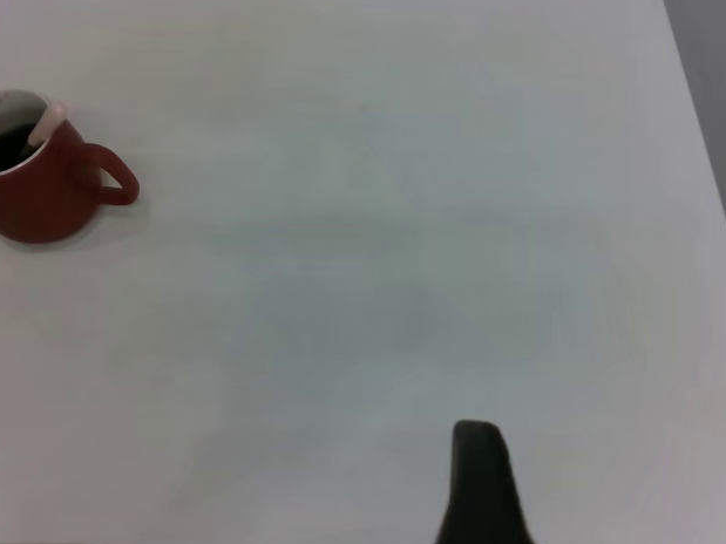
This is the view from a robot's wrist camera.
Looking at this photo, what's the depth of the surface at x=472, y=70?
650 millimetres
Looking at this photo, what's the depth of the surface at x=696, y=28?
737 millimetres
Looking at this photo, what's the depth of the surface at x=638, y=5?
692 millimetres
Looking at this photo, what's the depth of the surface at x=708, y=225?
569 millimetres
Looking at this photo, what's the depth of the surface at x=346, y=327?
528 millimetres
